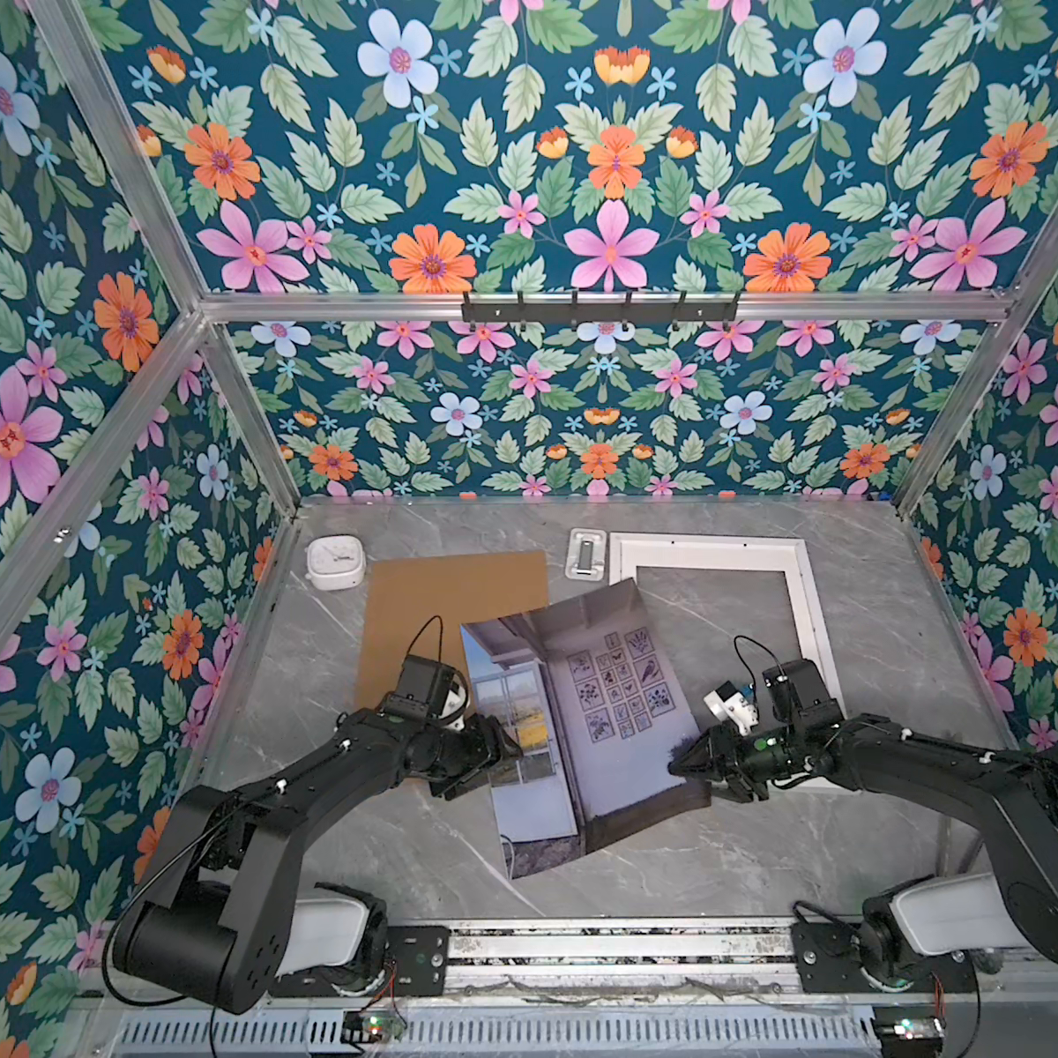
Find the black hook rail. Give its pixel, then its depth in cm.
(519, 310), 92.9 cm
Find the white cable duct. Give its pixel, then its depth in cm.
(236, 1034), 71.2 cm
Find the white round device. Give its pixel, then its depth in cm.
(335, 563), 108.7 cm
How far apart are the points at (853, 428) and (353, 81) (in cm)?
90.3
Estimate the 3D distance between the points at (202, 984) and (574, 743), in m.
0.557
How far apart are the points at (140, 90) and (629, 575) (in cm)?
89.3
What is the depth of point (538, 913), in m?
0.786
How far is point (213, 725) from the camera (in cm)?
99.0
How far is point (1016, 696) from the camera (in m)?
0.977
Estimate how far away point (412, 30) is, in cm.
70.0
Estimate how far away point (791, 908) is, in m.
0.786
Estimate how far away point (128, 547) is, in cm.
83.3
